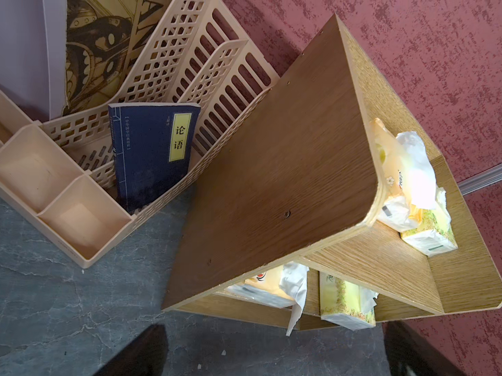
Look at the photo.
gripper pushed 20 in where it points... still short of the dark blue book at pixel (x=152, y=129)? no
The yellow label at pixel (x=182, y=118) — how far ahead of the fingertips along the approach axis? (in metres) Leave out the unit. 0.336
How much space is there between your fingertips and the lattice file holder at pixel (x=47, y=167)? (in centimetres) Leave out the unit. 42.5
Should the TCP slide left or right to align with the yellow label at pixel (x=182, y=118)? left
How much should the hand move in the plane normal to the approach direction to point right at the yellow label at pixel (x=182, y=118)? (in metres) 0.156 to the left, 0.033 up
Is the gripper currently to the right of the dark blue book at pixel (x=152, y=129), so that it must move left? yes
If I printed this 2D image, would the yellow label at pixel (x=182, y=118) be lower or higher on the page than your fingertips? higher
